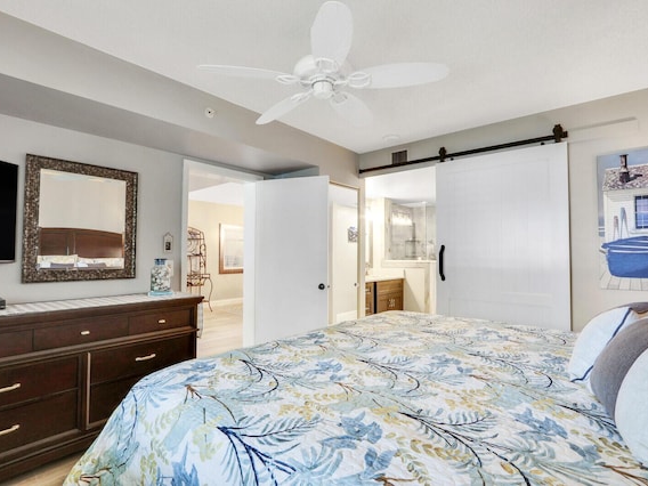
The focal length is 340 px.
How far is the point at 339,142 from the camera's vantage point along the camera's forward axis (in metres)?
3.76

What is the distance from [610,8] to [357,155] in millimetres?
2695

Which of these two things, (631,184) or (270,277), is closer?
(631,184)

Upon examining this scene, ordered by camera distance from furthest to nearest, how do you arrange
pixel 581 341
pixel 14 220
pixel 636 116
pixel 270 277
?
pixel 270 277 → pixel 636 116 → pixel 14 220 → pixel 581 341

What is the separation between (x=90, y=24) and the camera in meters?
1.79

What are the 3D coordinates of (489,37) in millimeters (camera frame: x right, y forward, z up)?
(914, 1907, 1135)

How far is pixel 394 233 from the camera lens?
21.3 ft

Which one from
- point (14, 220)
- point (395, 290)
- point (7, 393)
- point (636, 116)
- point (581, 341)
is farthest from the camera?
point (395, 290)

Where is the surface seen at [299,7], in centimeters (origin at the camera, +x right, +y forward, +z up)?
(-12, 167, 115)

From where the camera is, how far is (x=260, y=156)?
3256 millimetres

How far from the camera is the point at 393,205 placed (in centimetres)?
646

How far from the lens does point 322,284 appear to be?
11.2 ft

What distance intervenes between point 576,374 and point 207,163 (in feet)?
10.5

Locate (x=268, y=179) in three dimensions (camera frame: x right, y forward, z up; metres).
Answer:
(-0.65, 4.02, 0.74)

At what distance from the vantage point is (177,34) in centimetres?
189

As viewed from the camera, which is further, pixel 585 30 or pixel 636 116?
pixel 636 116

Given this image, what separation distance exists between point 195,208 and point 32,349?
5801 mm

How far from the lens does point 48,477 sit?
1.90 metres

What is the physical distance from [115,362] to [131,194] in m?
1.32

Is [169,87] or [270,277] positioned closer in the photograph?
[169,87]

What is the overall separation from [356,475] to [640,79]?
3133mm

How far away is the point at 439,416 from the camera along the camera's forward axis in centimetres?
101

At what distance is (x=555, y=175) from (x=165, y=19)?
3.01 metres
